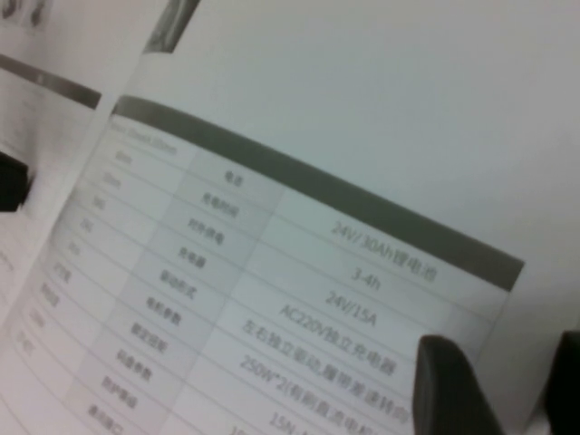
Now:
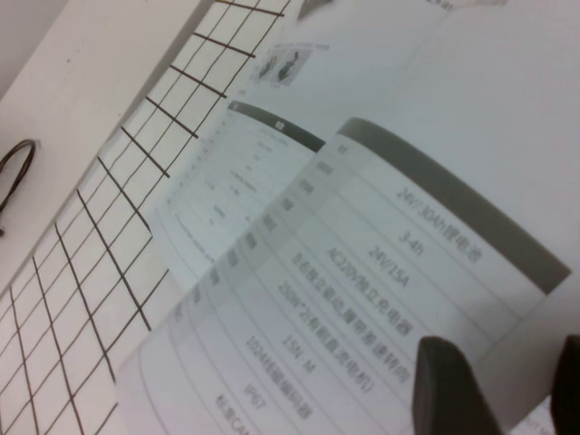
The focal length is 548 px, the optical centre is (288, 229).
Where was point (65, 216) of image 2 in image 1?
out of view
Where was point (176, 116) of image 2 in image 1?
out of view
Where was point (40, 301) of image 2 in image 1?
out of view
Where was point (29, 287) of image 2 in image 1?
out of view
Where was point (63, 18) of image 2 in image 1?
out of view
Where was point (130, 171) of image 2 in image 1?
out of view
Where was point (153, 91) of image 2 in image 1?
out of view
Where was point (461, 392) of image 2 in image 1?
on the gripper
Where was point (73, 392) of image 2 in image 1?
out of view
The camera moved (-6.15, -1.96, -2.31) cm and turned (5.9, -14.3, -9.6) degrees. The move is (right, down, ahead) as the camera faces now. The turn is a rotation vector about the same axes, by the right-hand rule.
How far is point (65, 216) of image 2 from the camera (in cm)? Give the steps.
In image 1: out of view, so can't triangulate
Depth by eye ≈ 61.6 cm
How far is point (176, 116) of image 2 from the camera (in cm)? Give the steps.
In image 1: out of view, so can't triangulate
Depth by eye ≈ 54.8 cm
